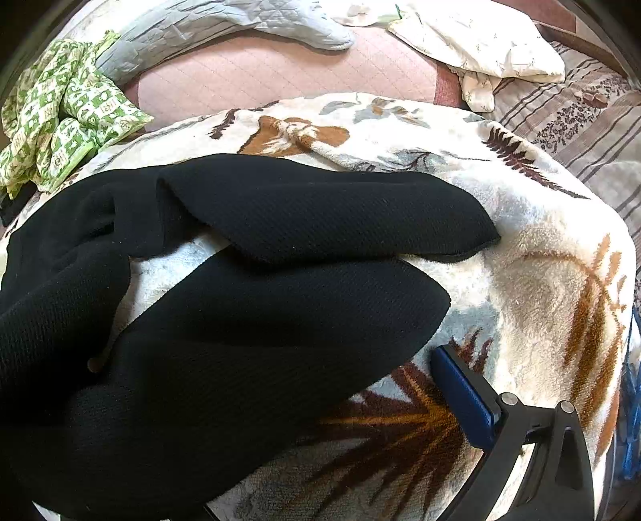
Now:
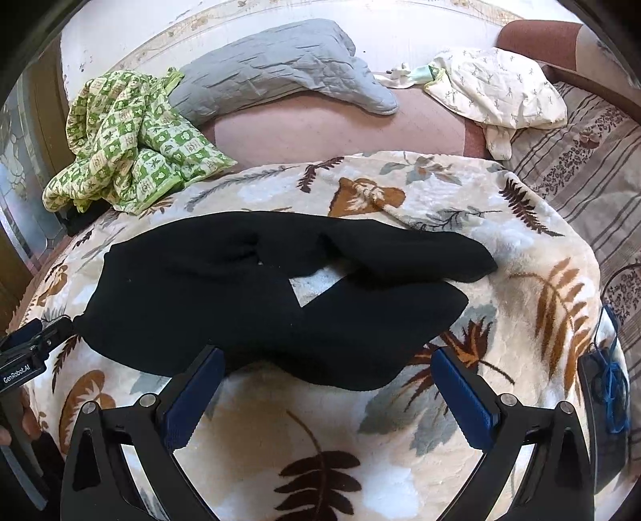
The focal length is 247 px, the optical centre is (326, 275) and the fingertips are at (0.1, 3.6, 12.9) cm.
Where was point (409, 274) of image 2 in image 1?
[323, 246]
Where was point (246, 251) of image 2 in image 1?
[101, 224]
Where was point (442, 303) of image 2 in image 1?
[398, 304]
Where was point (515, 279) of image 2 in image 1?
[536, 262]
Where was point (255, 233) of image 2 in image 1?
[112, 196]
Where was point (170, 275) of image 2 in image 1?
[35, 266]
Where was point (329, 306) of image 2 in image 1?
[172, 313]
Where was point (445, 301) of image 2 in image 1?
[403, 300]
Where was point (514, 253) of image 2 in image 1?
[532, 214]
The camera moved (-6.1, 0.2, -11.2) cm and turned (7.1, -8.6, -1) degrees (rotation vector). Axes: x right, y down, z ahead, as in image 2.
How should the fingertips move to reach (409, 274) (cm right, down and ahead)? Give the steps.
Same point in image 1: (323, 246)
Lens distortion: too large to triangulate
Estimated depth: about 21.9 cm
Right of the camera: about 7.7 cm
Down from the camera: about -0.1 cm
Offset = (right, down, depth) - fingertips = (7.7, -0.1, 21.9) - (0.1, 3.6, 12.9) = (7.6, -3.7, 9.0) cm
Between the fingers? no
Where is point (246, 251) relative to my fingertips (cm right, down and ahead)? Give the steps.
Same point in image 1: (101, 224)
Lens distortion: too large to triangulate
Estimated depth: about 27.3 cm
Right of the camera: about -9.3 cm
Down from the camera: about -2.8 cm
Offset = (right, down, depth) - fingertips = (-9.3, -2.8, 27.3) - (0.1, 3.6, 12.9) = (-9.4, -6.4, 14.4) cm
Between the fingers? no
